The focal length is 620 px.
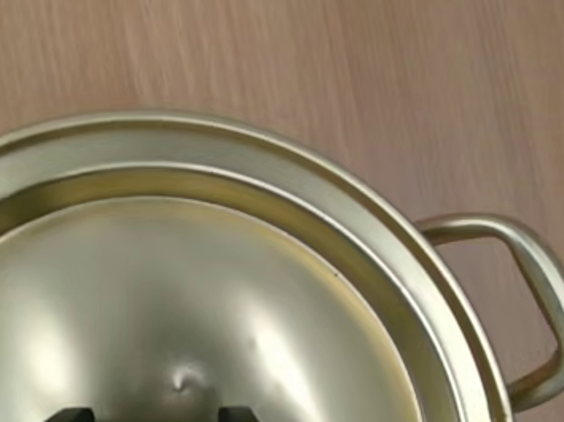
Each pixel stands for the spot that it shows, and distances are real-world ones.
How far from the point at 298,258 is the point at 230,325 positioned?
23 mm

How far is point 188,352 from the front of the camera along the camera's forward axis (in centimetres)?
14.2

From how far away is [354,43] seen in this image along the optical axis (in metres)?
0.26

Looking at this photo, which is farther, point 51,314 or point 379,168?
point 379,168

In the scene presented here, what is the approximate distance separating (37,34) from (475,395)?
18.4 centimetres

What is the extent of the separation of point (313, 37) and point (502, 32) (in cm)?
8.6

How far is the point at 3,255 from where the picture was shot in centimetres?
13.6

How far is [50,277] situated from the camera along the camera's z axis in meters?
0.14

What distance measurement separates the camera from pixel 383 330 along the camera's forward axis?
5.91 inches

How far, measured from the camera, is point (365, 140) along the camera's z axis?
0.25m

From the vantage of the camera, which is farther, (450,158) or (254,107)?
(450,158)

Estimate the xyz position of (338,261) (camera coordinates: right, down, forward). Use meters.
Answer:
(0.013, 0.012, 0.150)

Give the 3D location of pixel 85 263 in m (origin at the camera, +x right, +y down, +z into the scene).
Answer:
(-0.046, 0.012, 0.140)

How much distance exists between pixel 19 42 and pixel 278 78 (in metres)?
0.09

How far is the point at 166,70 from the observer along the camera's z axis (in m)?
0.23

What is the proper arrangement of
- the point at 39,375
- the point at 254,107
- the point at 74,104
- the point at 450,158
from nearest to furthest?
the point at 39,375 → the point at 74,104 → the point at 254,107 → the point at 450,158

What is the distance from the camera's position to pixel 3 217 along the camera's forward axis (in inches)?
5.32

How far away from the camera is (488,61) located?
275 millimetres

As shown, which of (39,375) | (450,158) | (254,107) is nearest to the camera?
(39,375)

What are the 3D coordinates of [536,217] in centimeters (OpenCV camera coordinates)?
(10.3, 0.3, 26.5)

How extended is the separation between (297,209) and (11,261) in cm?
6.7

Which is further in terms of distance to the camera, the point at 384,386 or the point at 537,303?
the point at 537,303
